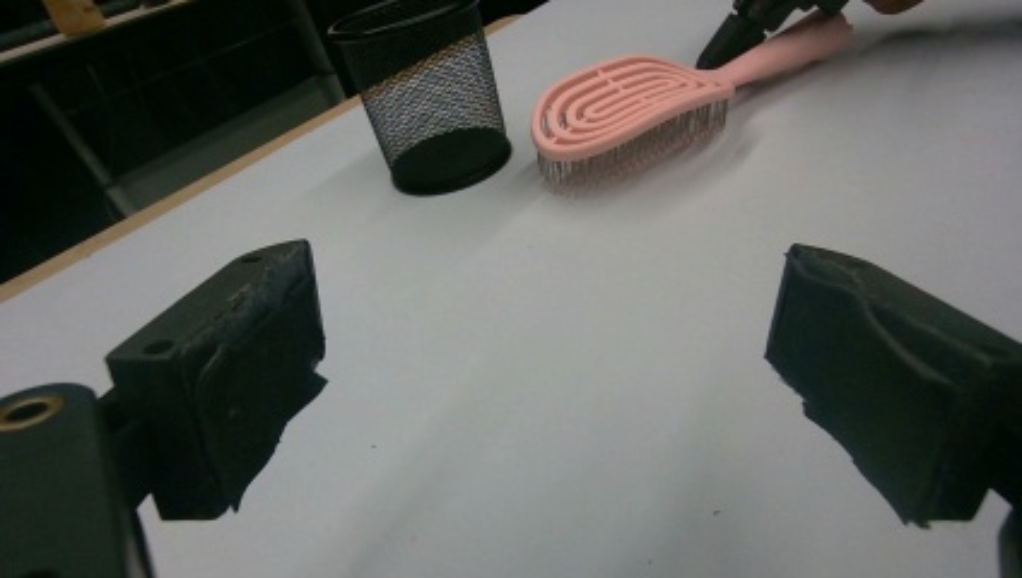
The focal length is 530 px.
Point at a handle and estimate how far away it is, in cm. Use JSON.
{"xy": [818, 37], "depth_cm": 33.3}
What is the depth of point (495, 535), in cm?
15.3
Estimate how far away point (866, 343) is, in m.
0.07
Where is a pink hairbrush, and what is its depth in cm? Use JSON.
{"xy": [632, 109], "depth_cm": 28.6}
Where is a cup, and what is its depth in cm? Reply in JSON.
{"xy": [410, 42], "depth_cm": 27.3}
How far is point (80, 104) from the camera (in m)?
1.35
